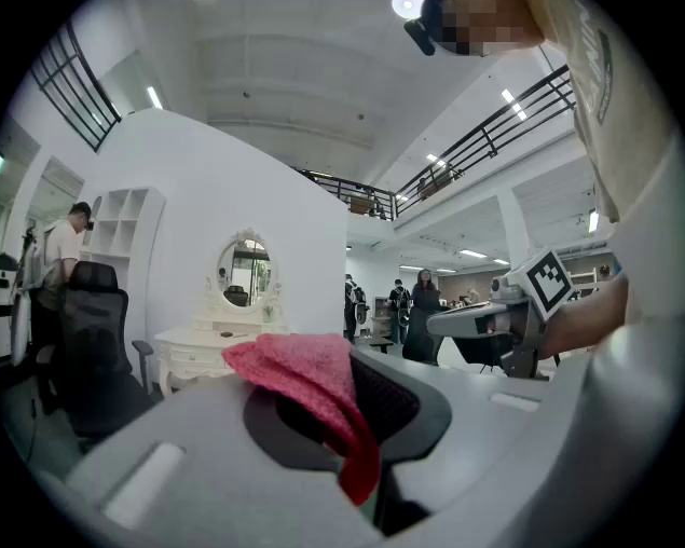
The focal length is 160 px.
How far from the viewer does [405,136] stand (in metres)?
3.412

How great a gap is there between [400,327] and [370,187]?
363.5cm

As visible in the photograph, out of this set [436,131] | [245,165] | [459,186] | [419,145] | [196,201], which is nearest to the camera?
[196,201]

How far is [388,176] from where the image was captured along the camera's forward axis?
16.341ft

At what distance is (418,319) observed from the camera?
1.523m

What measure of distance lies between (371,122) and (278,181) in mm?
4165

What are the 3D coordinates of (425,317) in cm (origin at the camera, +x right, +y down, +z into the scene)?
(79.8, 42.3, 144.3)

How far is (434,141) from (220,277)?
5509 mm

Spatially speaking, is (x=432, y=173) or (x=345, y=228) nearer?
(x=345, y=228)

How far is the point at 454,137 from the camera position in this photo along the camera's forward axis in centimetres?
297.3

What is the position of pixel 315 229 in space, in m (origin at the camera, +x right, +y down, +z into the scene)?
(-0.266, -0.444, 1.557)

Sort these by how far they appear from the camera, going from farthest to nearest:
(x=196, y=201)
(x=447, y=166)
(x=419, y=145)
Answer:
(x=419, y=145) > (x=447, y=166) > (x=196, y=201)

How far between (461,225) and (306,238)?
3553 millimetres

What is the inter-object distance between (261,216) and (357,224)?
2.488m

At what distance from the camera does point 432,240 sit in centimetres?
426.2

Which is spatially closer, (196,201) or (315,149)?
(196,201)

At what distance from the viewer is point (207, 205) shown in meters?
1.207

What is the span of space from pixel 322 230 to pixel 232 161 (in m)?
1.254

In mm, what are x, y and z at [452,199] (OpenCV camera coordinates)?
(1849, -1249, 2275)

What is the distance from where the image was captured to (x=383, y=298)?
16.384 ft

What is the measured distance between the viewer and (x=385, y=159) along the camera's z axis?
437.6 centimetres

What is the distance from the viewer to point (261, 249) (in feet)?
4.487

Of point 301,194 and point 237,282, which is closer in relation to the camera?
point 237,282
